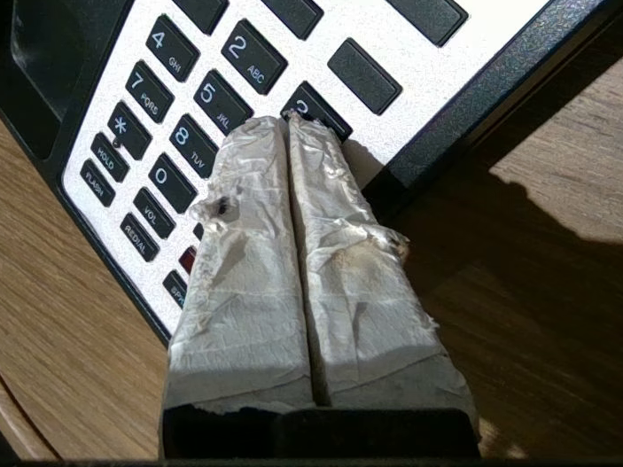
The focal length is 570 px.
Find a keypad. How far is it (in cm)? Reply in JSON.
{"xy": [253, 56], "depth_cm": 12.2}
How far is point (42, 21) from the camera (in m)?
0.176
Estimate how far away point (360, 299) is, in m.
0.077
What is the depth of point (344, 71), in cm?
11.0
